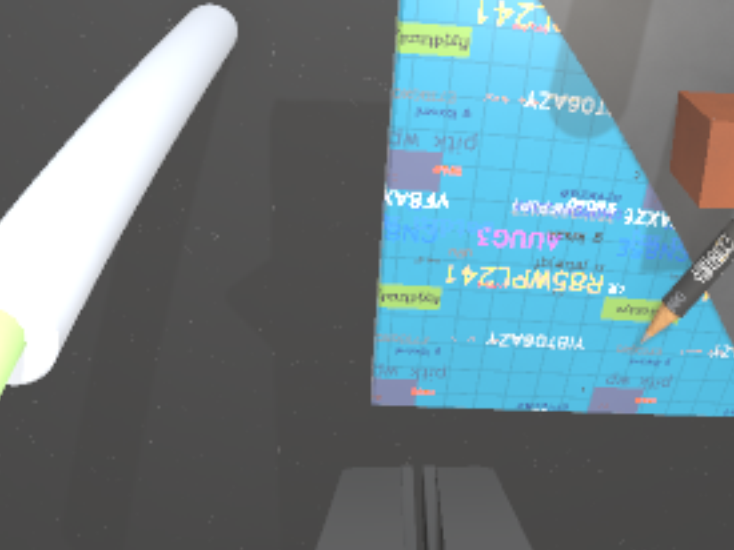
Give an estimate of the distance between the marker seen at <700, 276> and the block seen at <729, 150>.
10.6 centimeters
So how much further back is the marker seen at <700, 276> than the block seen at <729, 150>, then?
8.0 centimeters
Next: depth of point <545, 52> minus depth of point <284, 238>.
-98.4 centimeters
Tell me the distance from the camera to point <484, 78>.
42.5 centimeters
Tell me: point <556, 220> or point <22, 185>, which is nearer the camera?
point <556, 220>
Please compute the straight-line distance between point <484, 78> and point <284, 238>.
99.9 centimeters
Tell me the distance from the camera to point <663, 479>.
171.7 centimeters
